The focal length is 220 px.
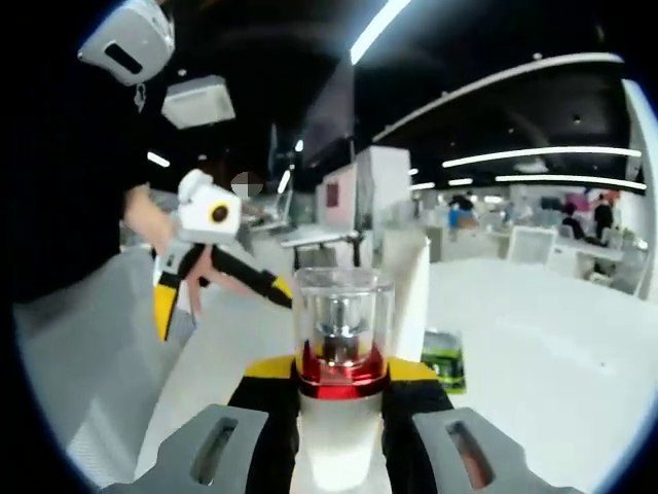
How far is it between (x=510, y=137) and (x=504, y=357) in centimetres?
475.5

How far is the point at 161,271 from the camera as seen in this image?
0.152 meters

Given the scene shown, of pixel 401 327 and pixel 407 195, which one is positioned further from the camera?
pixel 407 195

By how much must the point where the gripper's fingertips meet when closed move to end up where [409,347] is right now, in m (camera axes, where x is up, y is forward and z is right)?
(-0.003, 0.003, 0.033)

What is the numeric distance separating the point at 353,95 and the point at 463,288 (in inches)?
25.62

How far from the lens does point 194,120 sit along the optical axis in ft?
6.686

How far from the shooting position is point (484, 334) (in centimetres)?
30.5

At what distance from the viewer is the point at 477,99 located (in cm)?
215.0

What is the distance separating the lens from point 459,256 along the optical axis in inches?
104.08

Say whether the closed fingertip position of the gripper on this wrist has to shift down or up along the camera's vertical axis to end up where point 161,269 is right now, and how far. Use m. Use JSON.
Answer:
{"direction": "up", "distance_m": 0.045}

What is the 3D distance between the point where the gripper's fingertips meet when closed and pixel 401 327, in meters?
0.030

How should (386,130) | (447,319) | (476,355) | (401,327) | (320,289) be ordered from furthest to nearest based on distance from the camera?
(386,130), (447,319), (476,355), (401,327), (320,289)

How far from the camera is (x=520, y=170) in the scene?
12.334 feet

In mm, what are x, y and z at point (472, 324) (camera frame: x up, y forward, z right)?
(-127, 347, 245)

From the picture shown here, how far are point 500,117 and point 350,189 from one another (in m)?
3.768

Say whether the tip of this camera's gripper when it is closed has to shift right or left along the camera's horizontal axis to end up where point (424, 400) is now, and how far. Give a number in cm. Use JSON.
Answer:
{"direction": "right", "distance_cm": 1.9}

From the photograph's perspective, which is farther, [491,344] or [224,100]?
[224,100]

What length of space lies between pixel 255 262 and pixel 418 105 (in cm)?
386.2

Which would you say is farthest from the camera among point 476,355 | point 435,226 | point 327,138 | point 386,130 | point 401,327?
point 386,130

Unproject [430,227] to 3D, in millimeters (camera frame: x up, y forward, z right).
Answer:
(479, 3307, 1411)

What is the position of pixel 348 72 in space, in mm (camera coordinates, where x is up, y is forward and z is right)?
(611, 528, 17)

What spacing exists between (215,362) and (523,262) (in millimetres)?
1901

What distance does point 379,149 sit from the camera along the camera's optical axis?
433.1 centimetres

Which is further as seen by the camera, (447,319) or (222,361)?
(447,319)

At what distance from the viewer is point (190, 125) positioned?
210.6 centimetres

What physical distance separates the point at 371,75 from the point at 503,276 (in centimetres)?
297.2

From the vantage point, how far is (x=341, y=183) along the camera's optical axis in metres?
0.810
